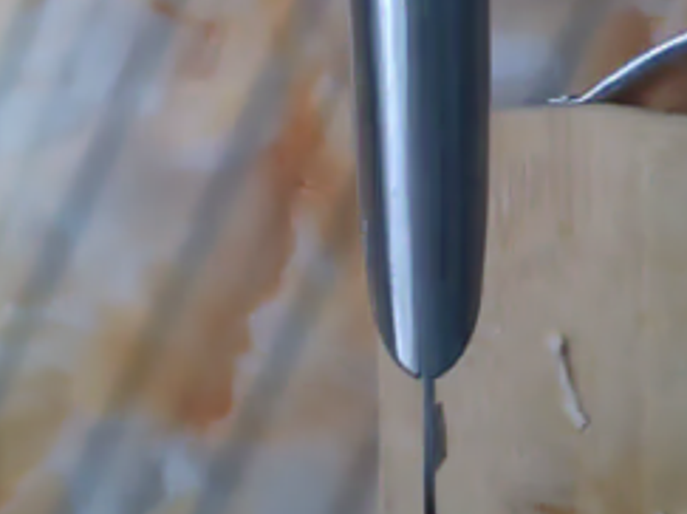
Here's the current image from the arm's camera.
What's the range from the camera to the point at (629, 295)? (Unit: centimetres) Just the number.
36.5
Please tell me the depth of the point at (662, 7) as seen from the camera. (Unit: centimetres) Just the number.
37.3
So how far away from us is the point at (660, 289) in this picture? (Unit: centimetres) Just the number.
36.3
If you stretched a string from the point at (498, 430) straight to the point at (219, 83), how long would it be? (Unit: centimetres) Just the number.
13.7
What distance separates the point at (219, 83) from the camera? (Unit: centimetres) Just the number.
40.1
